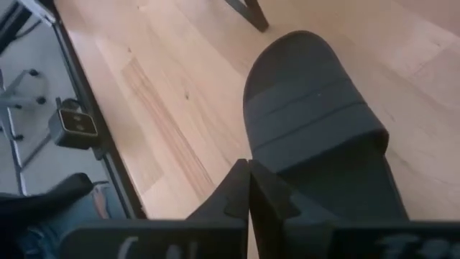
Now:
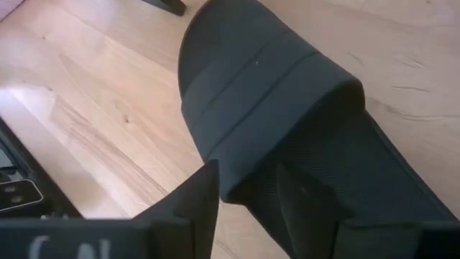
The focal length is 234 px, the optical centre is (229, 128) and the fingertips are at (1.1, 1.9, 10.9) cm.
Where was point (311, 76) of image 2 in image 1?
[355, 117]
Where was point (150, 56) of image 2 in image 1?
[224, 54]
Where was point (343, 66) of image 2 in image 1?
[379, 118]
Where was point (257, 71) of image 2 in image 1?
[317, 100]
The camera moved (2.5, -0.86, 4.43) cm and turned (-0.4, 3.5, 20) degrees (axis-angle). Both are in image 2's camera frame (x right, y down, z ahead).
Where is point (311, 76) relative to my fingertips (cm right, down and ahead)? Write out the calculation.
In image 1: (355, 117)
Lens distortion: small
Corrected for the turn = (355, 117) rotated by (0.4, -3.5, -20) degrees = (326, 77)
Disparity in x = 326 - 311 = 15 px
Pixels from centre = 326 - 229 = 97 px
Depth = (focal length * move right - pixels from centre * move ahead) / disparity = (234 * 2.5 - 97 * 4.43) / 15 = (585 - 429.71) / 15 = 155.29 / 15 = 10.4 cm
Right of the camera = (x - centre x) * depth / focal length = (311 - 229) * 10.4 / 234 = 3.6 cm
Down from the camera = (y - centre y) * depth / focal length = (76 - 128) * 10.4 / 234 = -2.3 cm
Offset = (right, down, depth) - fingertips = (3.6, -2.3, 10.4) - (1.1, 1.9, 10.9) = (2.5, -4.2, -0.5) cm
Would the fingertips close on that exact spot? no
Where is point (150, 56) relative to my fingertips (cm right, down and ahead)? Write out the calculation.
In image 1: (224, 54)
Lens distortion: small
Corrected for the turn = (224, 54) rotated by (0.4, -3.5, -20) degrees = (184, 60)
Disparity in x = 184 - 150 = 34 px
Pixels from centre = 184 - 229 = -45 px
Depth = (focal length * move right - pixels from centre * move ahead) / disparity = (234 * 2.5 - (-45) * 4.43) / 34 = (585 - (-199.35)) / 34 = 784.35 / 34 = 23.1 cm
Right of the camera = (x - centre x) * depth / focal length = (150 - 229) * 23.1 / 234 = -7.8 cm
Down from the camera = (y - centre y) * depth / focal length = (56 - 128) * 23.1 / 234 = -7.1 cm
Offset = (right, down, depth) - fingertips = (-7.8, -7.1, 23.1) - (1.1, 1.9, 10.9) = (-8.9, -9.0, 12.2) cm
Would the fingertips close on that exact spot? no
